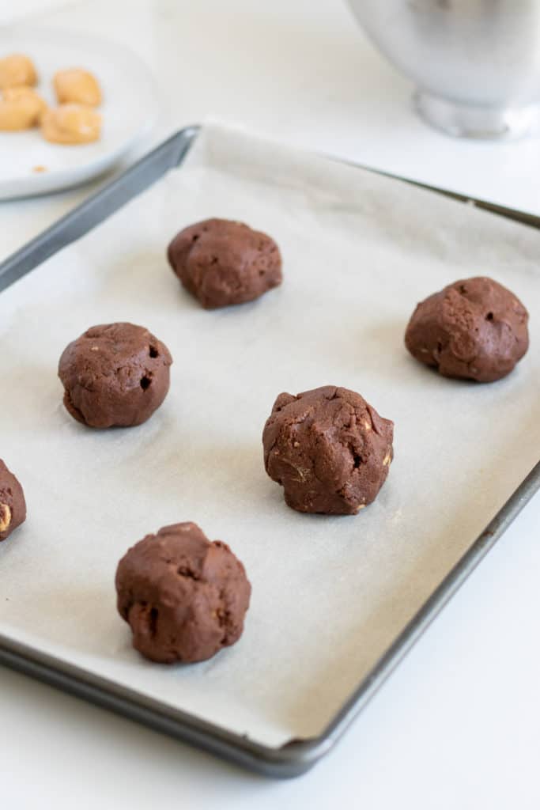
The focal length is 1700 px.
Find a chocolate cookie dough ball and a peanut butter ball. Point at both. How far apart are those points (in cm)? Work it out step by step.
Chocolate cookie dough ball: pixel (182, 595), depth ≈ 72.5 cm
Peanut butter ball: pixel (71, 125), depth ≈ 104.5 cm
Gap in the image plane ≈ 26.7 cm
Depth gap = 104.5 - 72.5 = 32.0 cm
Straight-line distance = √(gap in the image plane² + depth gap²) = √(26.7² + 32.0²) = 41.7 cm
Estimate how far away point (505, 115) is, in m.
1.092
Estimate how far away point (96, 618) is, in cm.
75.9
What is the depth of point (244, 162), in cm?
103.5
